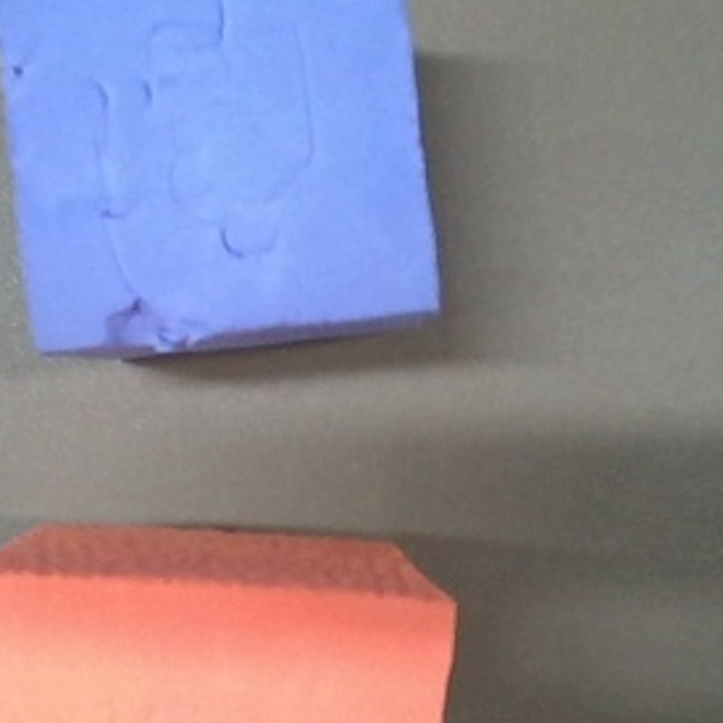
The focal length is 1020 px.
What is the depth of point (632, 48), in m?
0.201
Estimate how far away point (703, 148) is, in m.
0.202
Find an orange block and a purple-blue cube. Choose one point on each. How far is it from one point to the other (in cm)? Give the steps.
Orange block: at (201, 713), depth ≈ 11.9 cm
Purple-blue cube: at (214, 127), depth ≈ 15.0 cm
Gap across the image ≈ 7.8 cm
Depth gap = 15.0 − 11.9 = 3.1 cm
Total distance = √(gap across the image² + depth gap²) = √(7.8² + 3.1²) = 8.4 cm
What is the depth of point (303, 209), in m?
0.150
